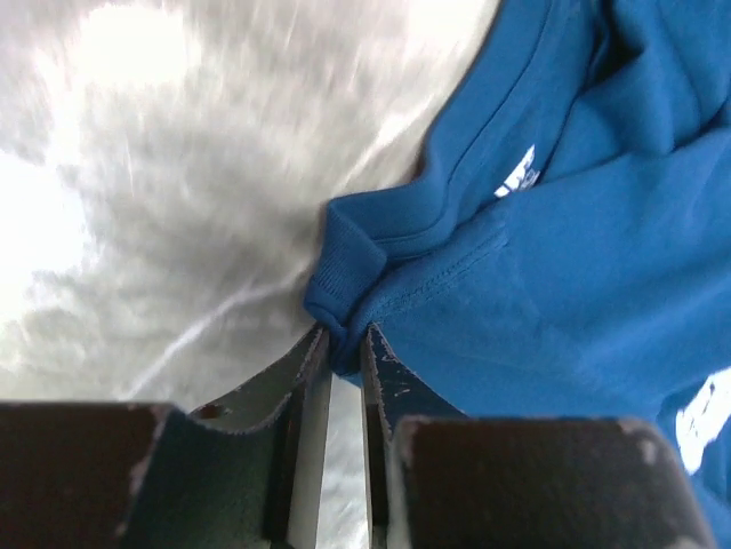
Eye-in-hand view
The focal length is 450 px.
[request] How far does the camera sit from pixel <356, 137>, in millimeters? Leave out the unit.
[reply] 143
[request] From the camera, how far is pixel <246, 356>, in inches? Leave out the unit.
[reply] 5.9
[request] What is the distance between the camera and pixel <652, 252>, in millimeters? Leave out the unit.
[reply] 206
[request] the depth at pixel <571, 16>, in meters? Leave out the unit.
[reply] 0.160
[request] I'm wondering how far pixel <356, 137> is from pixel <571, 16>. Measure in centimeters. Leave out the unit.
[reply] 9.3
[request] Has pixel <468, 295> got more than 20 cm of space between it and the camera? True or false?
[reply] false
